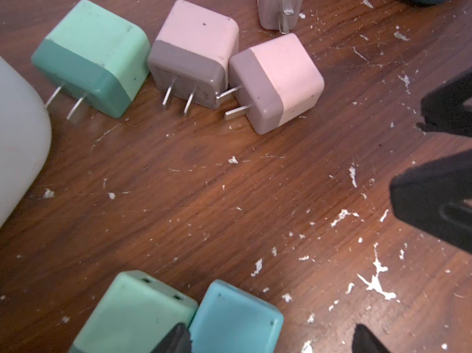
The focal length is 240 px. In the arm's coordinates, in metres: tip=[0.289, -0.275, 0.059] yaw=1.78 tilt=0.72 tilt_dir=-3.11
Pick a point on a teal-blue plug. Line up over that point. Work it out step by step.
Teal-blue plug: pixel (233, 329)
Where the gripper would land: (262, 318)
Offset right in the image ≈ -0.014 m
Offset up in the image ≈ -0.004 m
Image right, in the arm's axes = (cos(yaw), sin(yaw)) = (cos(1.78), sin(1.78)) = (-0.208, 0.978)
Image up, in the arm's axes = (-sin(yaw), cos(yaw)) = (-0.978, -0.208)
Move = offset right · image right + offset up · image up = -0.014 · (-0.208, 0.978) + (-0.004) · (-0.978, -0.208) = (0.007, -0.013) m
New position = tip + move = (0.289, -0.275) + (0.007, -0.013) = (0.296, -0.288) m
Length of the move = √(0.007² + (-0.013)²) = 0.015 m
Already lined up (within 0.02 m)? 0.015 < 0.02, so yes
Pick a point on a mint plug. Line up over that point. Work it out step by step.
Mint plug: pixel (94, 58)
Where the gripper would land: (262, 318)
Offset right in the image ≈ -0.091 m
Offset up in the image ≈ 0.122 m
Image right, in the arm's axes = (cos(yaw), sin(yaw)) = (cos(1.78), sin(1.78)) = (-0.208, 0.978)
Image up, in the arm's axes = (-sin(yaw), cos(yaw)) = (-0.978, -0.208)
Move = offset right · image right + offset up · image up = -0.091 · (-0.208, 0.978) + 0.122 · (-0.978, -0.208) = (-0.100, -0.114) m
New position = tip + move = (0.289, -0.275) + (-0.100, -0.114) = (0.189, -0.389) m
Length of the move = √((-0.100)² + (-0.114)²) = 0.152 m
Already lined up (within 0.02 m)? 0.152 ≥ 0.02, so no
